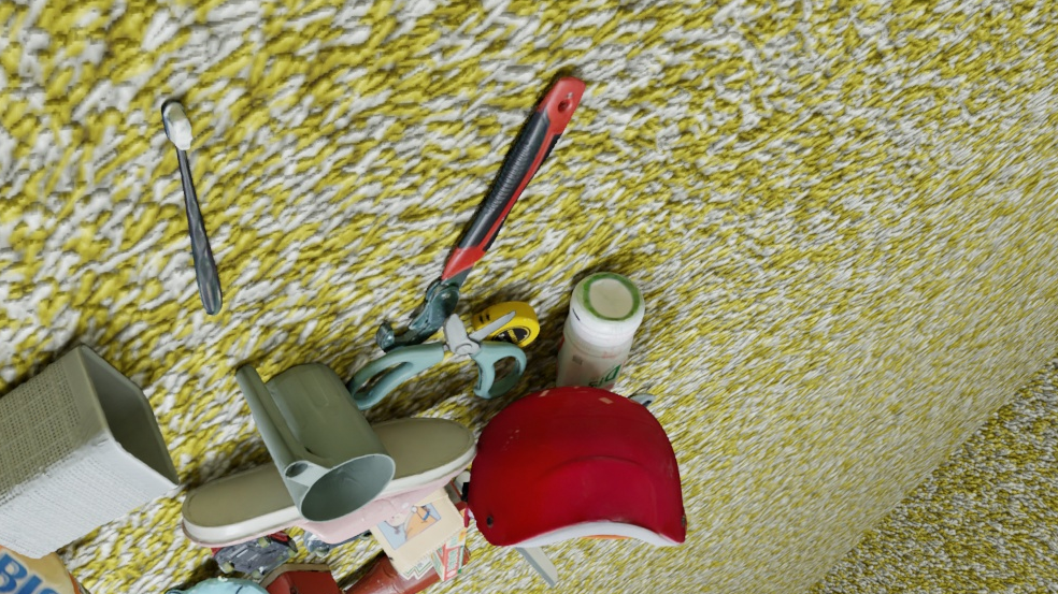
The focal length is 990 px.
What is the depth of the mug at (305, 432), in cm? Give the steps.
Edges: (250, 365), (328, 520)
Real size ≈ 13.6 cm
Size in pixels = √((328 − 250)² + (520 − 365)²) = 174 px
Distance = focal length × real size / size in pixels = 990 × 13.6 / 174 = 77.4 cm
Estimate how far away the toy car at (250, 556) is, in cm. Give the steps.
Edges: (218, 568), (297, 546)
Real size ≈ 7.7 cm
Size in pixels = √((297 − 218)² + (568 − 546)²) = 82 px
Distance = focal length × real size / size in pixels = 990 × 7.7 / 82 = 93.0 cm
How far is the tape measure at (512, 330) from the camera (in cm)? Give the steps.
Edges: (470, 316), (539, 333)
Real size ≈ 6.2 cm
Size in pixels = √((539 − 470)² + (333 − 316)²) = 71 px
Distance = focal length × real size / size in pixels = 990 × 6.2 / 71 = 86.5 cm
